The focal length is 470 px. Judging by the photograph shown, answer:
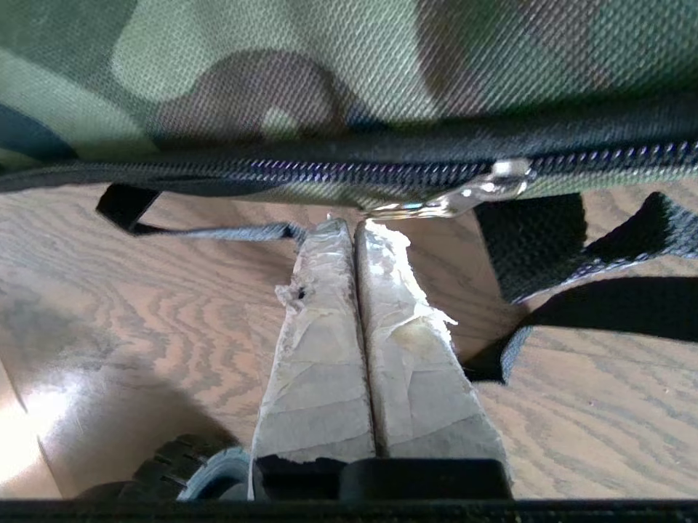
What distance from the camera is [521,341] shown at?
0.871 feet

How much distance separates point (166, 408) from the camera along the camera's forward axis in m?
0.457

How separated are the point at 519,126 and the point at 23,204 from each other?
1.588 feet

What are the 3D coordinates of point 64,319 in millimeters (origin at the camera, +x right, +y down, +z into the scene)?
(-304, 63, 476)

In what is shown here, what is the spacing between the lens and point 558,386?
0.881ft

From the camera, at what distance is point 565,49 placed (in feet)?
0.247

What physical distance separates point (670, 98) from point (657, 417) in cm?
23.5

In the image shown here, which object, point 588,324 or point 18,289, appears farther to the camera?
point 18,289

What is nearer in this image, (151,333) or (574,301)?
(574,301)

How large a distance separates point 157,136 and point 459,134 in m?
0.073

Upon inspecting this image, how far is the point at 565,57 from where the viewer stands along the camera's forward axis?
76mm

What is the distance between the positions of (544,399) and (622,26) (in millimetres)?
245

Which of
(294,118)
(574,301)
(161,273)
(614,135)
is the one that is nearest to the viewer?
(614,135)

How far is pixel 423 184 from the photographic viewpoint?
98mm

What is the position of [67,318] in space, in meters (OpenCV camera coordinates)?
(-0.296, 0.060, 0.470)

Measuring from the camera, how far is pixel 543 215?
110mm

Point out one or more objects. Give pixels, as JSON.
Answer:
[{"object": "black webbing strap", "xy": [643, 232]}]

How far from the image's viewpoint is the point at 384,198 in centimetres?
10.6
